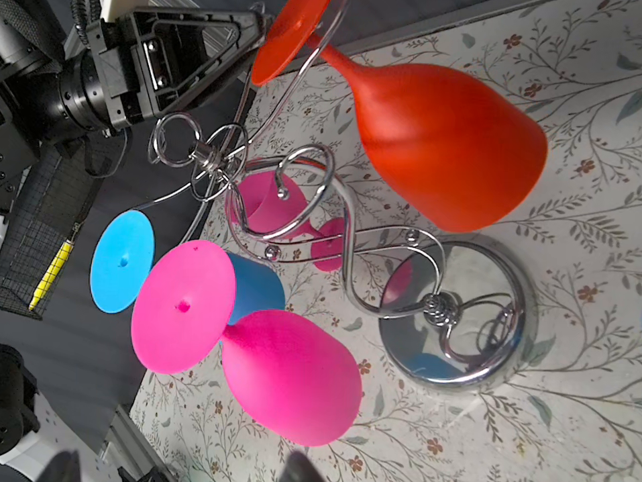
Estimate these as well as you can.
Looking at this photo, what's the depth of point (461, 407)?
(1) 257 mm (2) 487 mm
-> (2)
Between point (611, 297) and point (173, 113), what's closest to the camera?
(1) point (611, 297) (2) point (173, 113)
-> (2)
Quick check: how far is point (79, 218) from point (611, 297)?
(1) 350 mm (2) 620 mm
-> (2)
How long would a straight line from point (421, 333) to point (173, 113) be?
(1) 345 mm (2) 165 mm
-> (1)
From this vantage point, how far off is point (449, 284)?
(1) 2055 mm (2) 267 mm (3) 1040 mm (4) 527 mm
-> (4)
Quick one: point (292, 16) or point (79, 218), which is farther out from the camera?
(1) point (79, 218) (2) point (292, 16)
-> (1)
